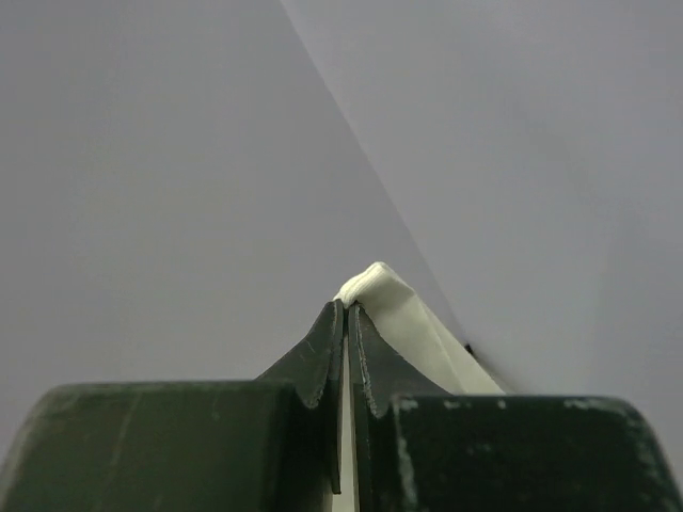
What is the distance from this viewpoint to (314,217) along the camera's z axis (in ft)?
2.213

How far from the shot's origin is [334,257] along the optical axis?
71.1 cm

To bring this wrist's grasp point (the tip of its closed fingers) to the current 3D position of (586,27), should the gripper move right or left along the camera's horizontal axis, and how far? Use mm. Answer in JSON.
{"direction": "right", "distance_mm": 134}

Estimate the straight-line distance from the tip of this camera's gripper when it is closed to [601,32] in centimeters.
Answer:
21.4

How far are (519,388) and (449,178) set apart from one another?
0.474 m

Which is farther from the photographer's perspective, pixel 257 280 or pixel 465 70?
pixel 257 280

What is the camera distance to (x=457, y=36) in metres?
0.324

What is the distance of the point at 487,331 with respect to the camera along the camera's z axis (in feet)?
2.378

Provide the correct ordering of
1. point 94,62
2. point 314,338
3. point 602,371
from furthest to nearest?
1. point 94,62
2. point 602,371
3. point 314,338

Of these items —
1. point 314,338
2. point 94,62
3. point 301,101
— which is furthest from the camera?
point 301,101

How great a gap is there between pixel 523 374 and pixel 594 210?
0.452 meters

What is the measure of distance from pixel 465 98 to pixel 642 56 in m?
0.160

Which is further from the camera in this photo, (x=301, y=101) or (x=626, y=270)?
(x=301, y=101)

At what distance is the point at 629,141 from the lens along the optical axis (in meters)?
0.258

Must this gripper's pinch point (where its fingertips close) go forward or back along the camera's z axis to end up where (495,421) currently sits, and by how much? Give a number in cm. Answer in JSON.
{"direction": "back", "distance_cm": 11.7}

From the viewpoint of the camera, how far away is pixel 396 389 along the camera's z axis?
3.01 inches

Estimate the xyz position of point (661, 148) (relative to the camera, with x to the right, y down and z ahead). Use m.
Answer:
(0.183, -0.067, 0.244)

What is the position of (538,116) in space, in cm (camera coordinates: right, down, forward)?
(13.8, -10.7, 30.6)

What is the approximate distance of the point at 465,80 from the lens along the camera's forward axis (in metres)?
0.349

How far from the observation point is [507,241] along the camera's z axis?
1.510 ft

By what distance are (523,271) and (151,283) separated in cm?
50.4

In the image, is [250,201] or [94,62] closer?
[94,62]

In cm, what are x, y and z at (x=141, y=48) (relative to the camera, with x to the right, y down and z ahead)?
(-26.2, -26.9, 52.2)

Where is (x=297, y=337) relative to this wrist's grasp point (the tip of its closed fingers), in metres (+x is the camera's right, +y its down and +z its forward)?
(-0.091, 0.113, 0.585)

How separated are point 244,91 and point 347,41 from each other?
17.1cm

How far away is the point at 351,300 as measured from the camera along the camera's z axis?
0.142 m

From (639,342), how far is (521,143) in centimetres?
20.8
